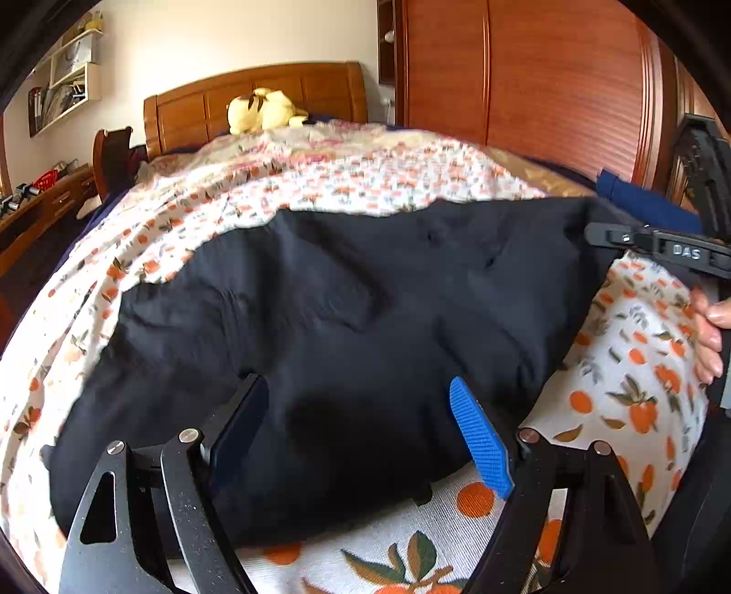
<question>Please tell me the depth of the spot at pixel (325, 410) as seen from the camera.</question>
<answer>131 mm</answer>
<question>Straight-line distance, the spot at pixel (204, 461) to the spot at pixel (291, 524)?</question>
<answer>63 mm</answer>
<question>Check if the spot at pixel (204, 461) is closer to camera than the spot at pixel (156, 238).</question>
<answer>Yes</answer>
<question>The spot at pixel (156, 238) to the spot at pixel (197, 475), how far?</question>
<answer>477 mm</answer>
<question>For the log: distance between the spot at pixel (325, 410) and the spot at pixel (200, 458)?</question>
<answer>74 mm</answer>
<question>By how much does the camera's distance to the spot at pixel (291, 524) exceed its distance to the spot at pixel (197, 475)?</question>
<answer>40 mm</answer>
